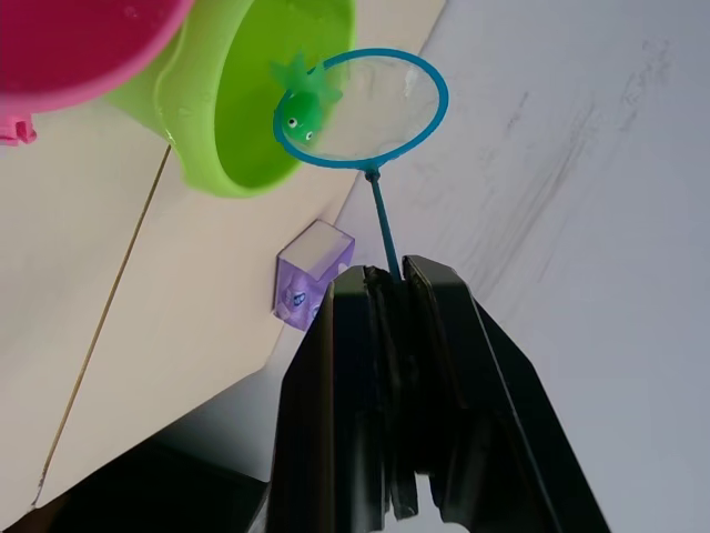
depth of the green fish seen at column 306, row 104 - 21 centimetres.
more distant of the surface at column 310, row 111 / the surface at column 121, row 207 - The surface at column 121, row 207.
closer to viewer the surface at column 280, row 111 vs the surface at column 634, row 50 - The surface at column 280, row 111.
the surface at column 95, row 136 z-depth - 23 centimetres.
distance camera to the surface at column 427, row 110 - 19 centimetres.
